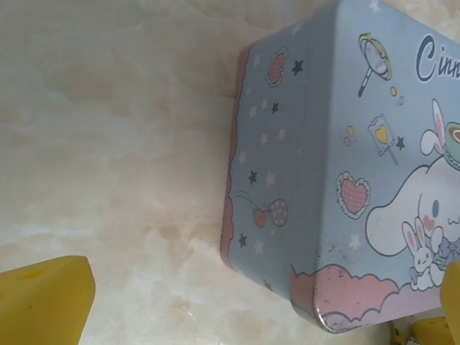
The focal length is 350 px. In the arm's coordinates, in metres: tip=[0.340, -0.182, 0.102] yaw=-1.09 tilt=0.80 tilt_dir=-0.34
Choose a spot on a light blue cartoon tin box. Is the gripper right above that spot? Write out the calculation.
Light blue cartoon tin box: at (379, 136)
Where the gripper would land: (155, 229)
Offset right in the picture ≈ 0.062 m
Offset up in the picture ≈ 0.042 m
Picture right, in the arm's axes = (cos(yaw), sin(yaw)) = (cos(-1.09), sin(-1.09)) = (0.462, -0.887)
Picture up, in the arm's axes = (-sin(yaw), cos(yaw)) = (0.887, 0.462)
Move = offset right · picture right + offset up · picture up = 0.062 · (0.462, -0.887) + 0.042 · (0.887, 0.462) = (0.066, -0.036) m
Goal = tip + move = (0.340, -0.182) + (0.066, -0.036) = (0.406, -0.218) m
Distance to move = √(0.066² + (-0.036)²) = 0.075 m
Lined up (within 0.02 m)? 0.075 ≥ 0.02, so no
